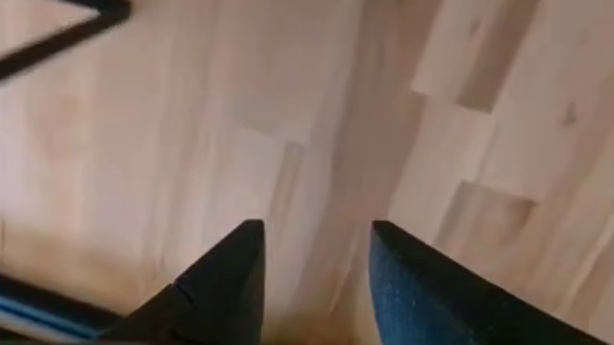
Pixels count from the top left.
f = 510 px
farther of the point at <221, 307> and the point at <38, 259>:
point at <38, 259>
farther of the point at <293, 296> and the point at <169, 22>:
point at <293, 296>
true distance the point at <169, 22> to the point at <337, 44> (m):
0.094
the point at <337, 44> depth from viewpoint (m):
0.269
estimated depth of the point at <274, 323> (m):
0.353
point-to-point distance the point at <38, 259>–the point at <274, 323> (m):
0.178
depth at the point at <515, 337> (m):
0.062
